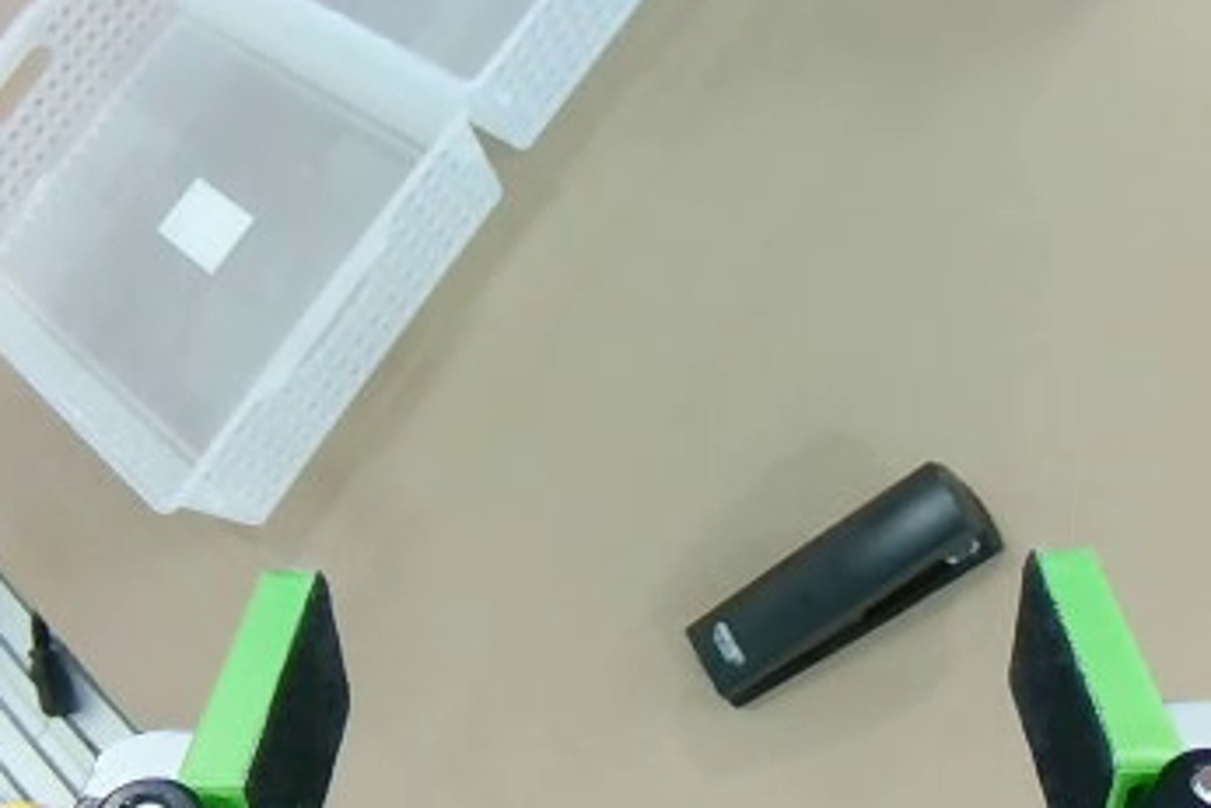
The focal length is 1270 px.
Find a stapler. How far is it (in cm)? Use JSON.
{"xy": [845, 582], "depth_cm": 42.4}
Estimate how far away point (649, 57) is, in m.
0.60
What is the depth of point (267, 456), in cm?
52.1
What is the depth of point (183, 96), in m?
0.67
